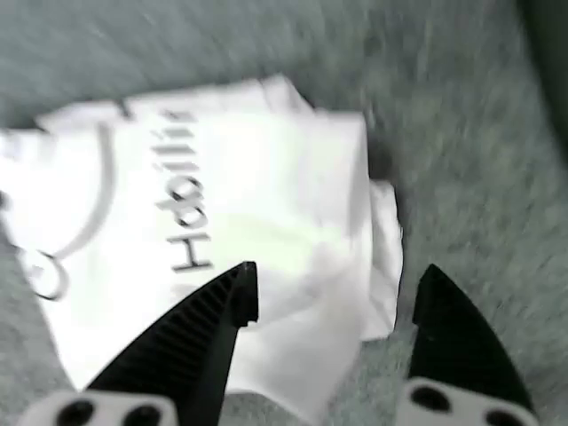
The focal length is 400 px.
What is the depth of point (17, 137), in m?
0.178
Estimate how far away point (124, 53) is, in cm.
16.8
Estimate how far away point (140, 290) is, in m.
0.204
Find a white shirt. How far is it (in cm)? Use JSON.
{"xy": [221, 194], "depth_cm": 18.9}
